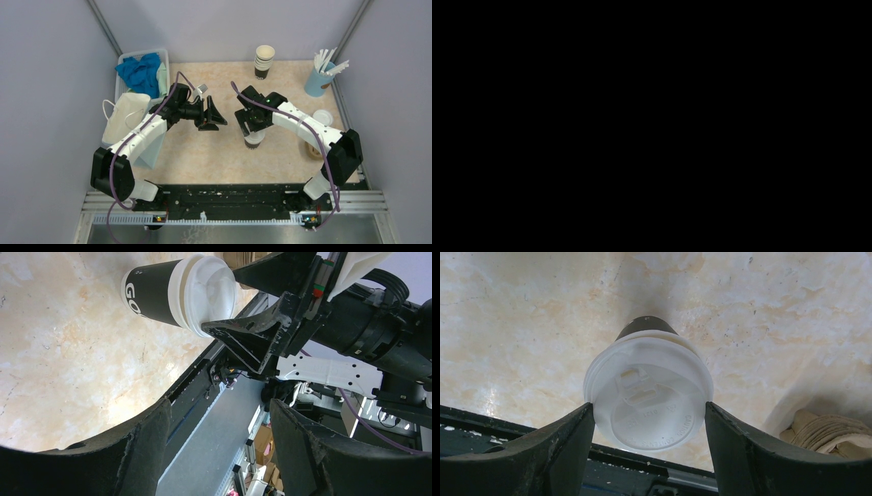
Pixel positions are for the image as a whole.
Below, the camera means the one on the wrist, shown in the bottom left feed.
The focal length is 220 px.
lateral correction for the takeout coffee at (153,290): left
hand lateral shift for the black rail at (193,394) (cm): 5.9 left
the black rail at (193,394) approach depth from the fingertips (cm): 20.2
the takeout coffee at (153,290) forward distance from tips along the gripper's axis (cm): 15.0
